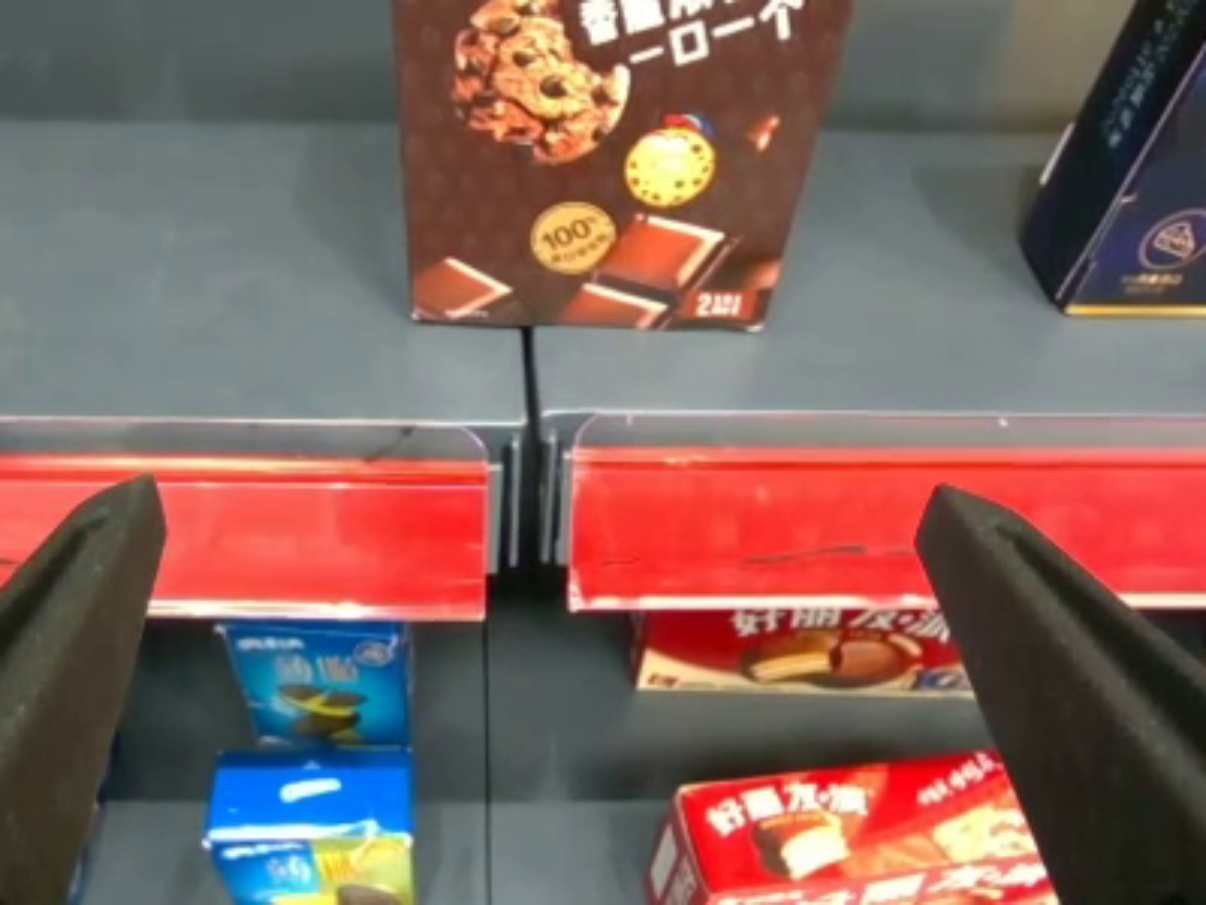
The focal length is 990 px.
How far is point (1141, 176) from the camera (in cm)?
21.5
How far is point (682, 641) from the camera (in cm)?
56.8
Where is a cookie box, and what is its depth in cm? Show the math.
Position in the image: (610, 152)
Opposite edges: (405, 165), (809, 165)
Span in the image = 809 − 405 = 404 px
True span ≈ 8.4 cm
Distance from the camera = focal length × true span ÷ span in the image = 990 × 8.4 ÷ 404 = 20.6 cm
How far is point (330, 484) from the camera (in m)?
0.217
